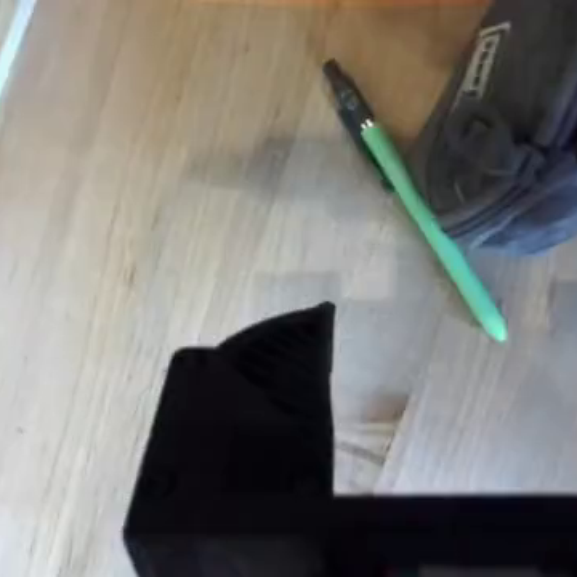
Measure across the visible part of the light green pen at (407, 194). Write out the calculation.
Physical size ≈ 15.0 cm
Edge pixels: (324, 65), (501, 340)
Size in the image = √((501 - 324)² + (340 - 65)²) = 327 px
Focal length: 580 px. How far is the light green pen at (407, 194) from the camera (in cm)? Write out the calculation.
Depth = focal length × physical size / size in the image = 580 × 15.0 / 327 = 26.6 cm
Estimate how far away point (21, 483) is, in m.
0.30
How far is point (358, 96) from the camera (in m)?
0.26
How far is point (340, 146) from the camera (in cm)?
27.2
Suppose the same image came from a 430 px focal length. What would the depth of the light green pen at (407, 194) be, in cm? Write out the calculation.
Depth = focal length × physical size / size in the image = 430 × 15.0 / 327 = 19.7 cm
